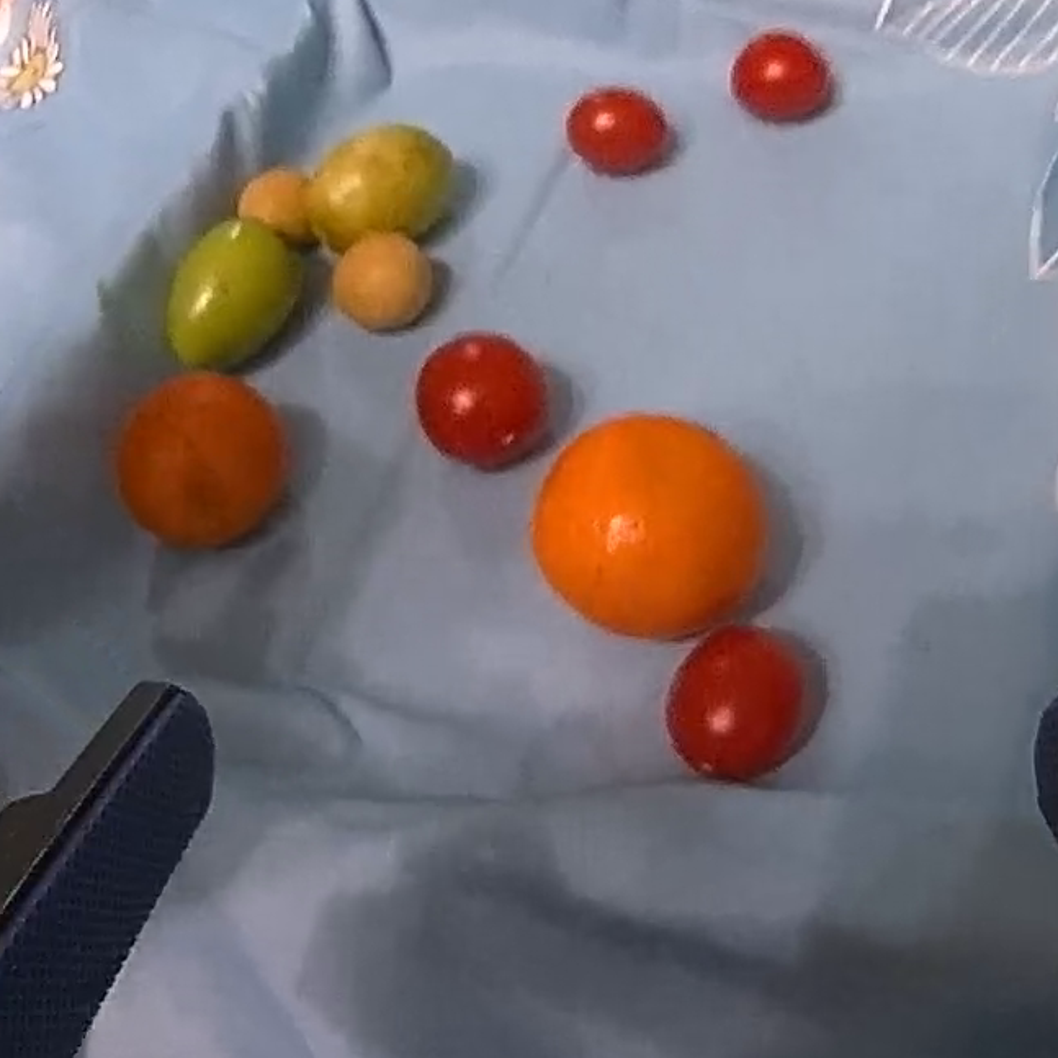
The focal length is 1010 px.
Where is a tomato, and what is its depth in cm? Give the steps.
Position in the image: (739, 705)
Edges: (668, 694), (814, 714)
Apparent span = sqrt((814 - 668)^2 + (714 - 694)^2) = 147 px
Actual span: about 2.7 cm
Distance from the camera = focal length * actual span / apparent span = 1010 * 2.7 / 147 = 18.6 cm
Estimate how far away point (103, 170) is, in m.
0.32
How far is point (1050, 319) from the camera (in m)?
0.25
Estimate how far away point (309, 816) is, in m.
0.16
